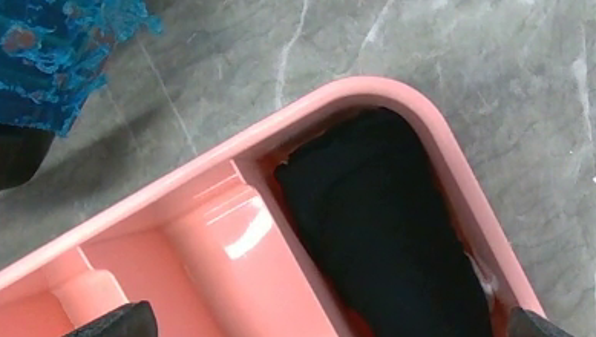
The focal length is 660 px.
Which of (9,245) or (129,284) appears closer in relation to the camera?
(129,284)

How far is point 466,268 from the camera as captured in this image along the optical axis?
0.778ft

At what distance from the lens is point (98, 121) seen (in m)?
0.30

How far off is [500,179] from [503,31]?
6.2 centimetres

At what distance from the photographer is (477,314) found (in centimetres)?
23.2

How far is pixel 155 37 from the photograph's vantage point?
300 millimetres

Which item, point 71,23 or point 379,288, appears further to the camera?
point 379,288

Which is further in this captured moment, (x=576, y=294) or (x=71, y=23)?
(x=576, y=294)

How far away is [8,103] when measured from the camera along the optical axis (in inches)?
7.84

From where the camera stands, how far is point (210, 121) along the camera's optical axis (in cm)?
29.8

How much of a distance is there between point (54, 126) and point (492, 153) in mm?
173

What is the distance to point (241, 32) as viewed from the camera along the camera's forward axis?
0.29 meters

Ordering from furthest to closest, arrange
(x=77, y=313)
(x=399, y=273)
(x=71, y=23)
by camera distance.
(x=77, y=313)
(x=399, y=273)
(x=71, y=23)

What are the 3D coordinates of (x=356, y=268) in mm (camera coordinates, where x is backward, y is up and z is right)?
(-232, -36, 21)

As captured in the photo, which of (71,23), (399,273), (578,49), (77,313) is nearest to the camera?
(71,23)

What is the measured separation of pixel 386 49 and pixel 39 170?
0.16 m

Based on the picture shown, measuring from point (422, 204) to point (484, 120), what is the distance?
0.239 ft

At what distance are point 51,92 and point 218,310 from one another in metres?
0.12

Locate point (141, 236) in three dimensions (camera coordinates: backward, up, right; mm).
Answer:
(-272, -28, -62)

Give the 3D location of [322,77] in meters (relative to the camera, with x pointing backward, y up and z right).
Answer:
(-0.291, 0.038, 0.011)

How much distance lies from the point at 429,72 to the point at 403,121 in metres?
0.07

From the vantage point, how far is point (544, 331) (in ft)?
0.39

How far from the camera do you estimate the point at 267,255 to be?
290 mm
